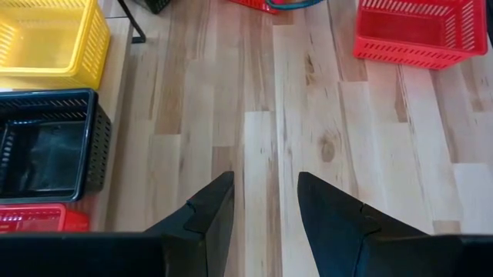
Is the red basket at x=418, y=33 closer to the image's right edge than to its left edge?
A. no B. yes
Answer: B
Which vertical rule-of-thirds line is the black basket at x=55, y=123 farther from: right or left?
A. right B. left
Answer: A
Suppose a sheet of paper hides the photo's right half. Would most of the red basket at x=418, y=33 be hidden?
A. yes B. no
Answer: A
